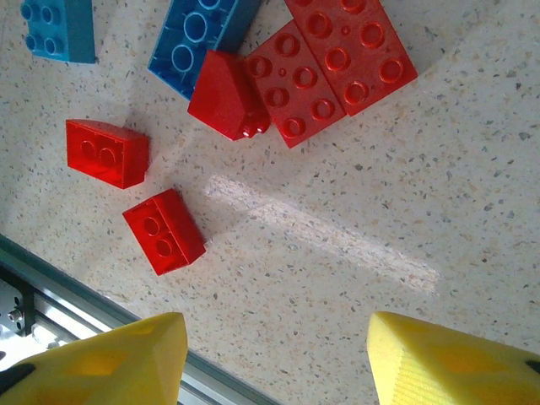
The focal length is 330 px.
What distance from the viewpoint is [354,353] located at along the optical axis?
8.23 inches

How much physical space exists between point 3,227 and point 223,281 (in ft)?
0.78

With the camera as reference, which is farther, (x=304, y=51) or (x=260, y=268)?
(x=260, y=268)

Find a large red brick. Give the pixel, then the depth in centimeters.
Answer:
(325, 67), 14.2 centimeters

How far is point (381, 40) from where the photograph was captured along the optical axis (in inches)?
5.06

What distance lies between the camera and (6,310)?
1.124 feet

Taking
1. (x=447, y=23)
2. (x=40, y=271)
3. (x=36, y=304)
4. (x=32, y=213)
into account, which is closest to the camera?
(x=447, y=23)

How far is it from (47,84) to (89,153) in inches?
2.87

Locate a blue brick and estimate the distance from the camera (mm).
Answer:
[196, 38], 159 mm

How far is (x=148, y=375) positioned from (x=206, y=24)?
0.15 metres

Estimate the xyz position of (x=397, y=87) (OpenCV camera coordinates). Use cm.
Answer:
(5.2, -4.9, 13.5)

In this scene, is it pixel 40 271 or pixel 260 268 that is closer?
pixel 260 268

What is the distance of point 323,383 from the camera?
0.23m

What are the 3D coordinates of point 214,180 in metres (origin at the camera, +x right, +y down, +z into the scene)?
(-0.035, -0.016, 0.206)

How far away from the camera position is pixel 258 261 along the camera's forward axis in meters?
0.21

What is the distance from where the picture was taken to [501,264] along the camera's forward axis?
16.0 centimetres

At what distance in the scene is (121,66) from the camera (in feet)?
0.67

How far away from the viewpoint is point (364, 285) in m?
0.19
